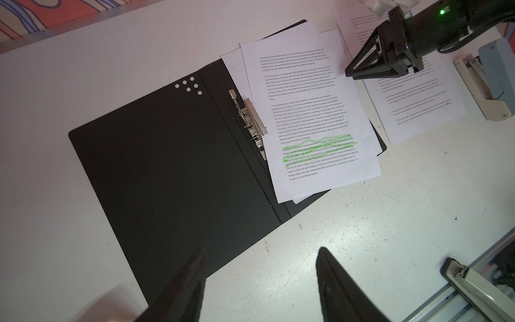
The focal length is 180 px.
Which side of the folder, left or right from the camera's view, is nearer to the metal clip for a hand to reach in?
right
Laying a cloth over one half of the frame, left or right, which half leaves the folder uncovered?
right
